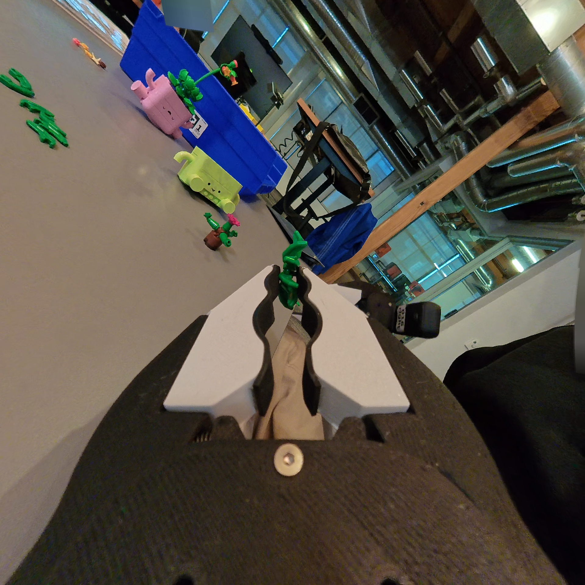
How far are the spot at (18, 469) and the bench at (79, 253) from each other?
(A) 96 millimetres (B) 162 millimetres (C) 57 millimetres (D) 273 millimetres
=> (A) 96 millimetres
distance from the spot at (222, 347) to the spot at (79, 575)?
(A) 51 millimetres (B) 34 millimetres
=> (A) 51 millimetres
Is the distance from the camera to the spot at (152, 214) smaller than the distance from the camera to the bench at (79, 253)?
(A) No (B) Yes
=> (A) No
